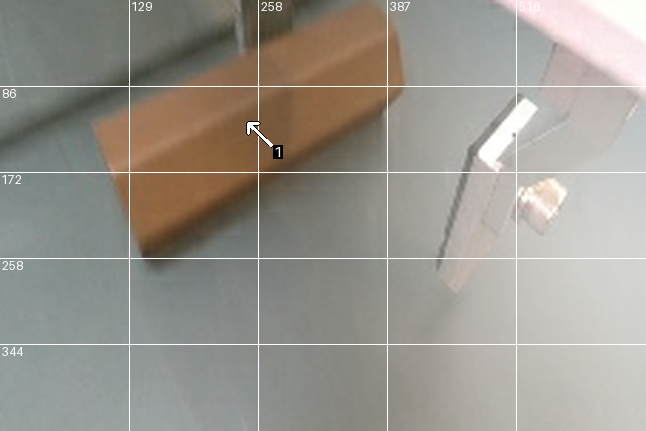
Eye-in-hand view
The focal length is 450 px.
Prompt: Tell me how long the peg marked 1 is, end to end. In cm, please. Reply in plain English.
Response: close to 9.9 cm

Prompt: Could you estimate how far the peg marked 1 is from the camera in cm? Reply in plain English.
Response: Approximately 13.7 cm.

